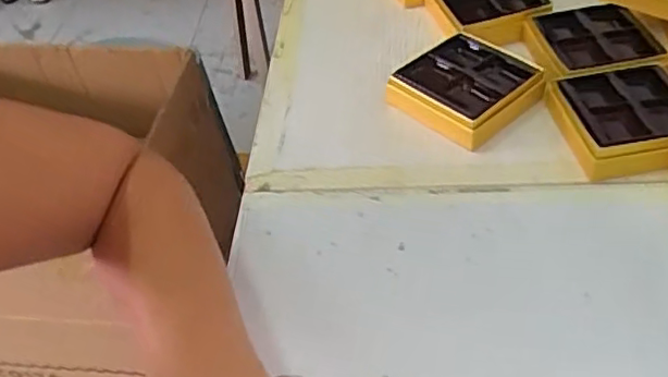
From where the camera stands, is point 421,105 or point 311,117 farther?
point 311,117

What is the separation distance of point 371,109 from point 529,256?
21.8 centimetres

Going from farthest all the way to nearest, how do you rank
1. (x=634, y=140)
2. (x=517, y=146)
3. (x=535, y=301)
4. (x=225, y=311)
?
(x=517, y=146)
(x=634, y=140)
(x=535, y=301)
(x=225, y=311)

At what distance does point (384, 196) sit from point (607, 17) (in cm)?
29.3

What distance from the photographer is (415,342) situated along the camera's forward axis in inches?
15.71

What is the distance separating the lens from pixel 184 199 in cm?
41.1

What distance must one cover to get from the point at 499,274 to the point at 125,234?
9.44 inches

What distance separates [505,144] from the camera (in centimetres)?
51.9

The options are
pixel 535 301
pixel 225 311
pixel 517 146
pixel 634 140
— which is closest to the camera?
pixel 225 311

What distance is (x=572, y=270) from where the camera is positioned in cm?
42.1

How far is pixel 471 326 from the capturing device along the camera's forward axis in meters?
0.399

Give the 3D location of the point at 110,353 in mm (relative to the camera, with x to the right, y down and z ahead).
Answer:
(-298, 222, 871)

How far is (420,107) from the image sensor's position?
0.544 metres

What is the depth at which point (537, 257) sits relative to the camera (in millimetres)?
432

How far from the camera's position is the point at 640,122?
0.479m

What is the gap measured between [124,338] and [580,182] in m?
0.612

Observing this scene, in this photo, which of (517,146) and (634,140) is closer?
(634,140)

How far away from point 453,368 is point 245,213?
0.197 m

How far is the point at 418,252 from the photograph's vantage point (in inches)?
17.75

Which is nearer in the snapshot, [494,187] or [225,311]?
[225,311]

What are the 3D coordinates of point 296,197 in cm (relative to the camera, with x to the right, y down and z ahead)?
(-2.9, 0.8, 50.4)

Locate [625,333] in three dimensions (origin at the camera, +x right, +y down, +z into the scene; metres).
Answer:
(0.182, 0.091, 0.385)

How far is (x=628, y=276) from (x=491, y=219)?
0.102 metres
